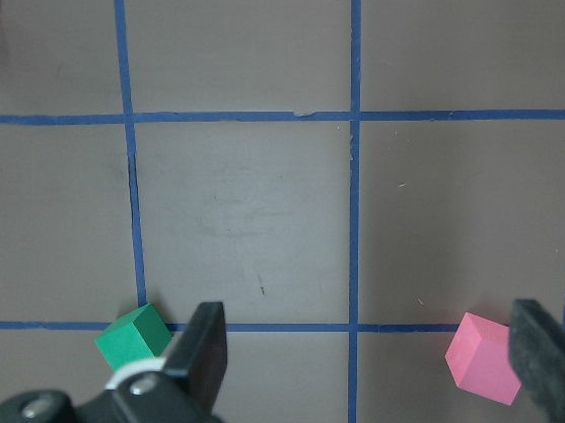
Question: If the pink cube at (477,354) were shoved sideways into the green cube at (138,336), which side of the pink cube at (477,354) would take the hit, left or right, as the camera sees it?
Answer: left

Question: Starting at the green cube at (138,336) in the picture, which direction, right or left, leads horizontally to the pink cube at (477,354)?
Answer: right

